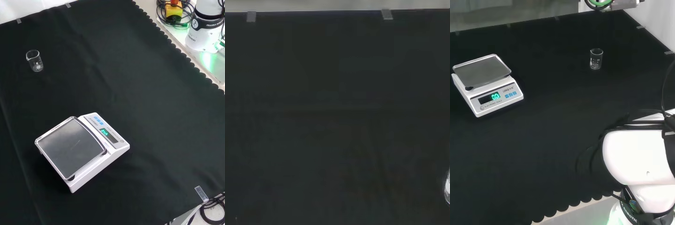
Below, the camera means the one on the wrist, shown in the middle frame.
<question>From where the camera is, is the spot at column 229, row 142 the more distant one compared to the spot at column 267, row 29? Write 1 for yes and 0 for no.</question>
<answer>0</answer>
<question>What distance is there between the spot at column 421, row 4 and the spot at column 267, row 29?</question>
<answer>0.527 m</answer>
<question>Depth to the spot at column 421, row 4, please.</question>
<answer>1.395 m</answer>
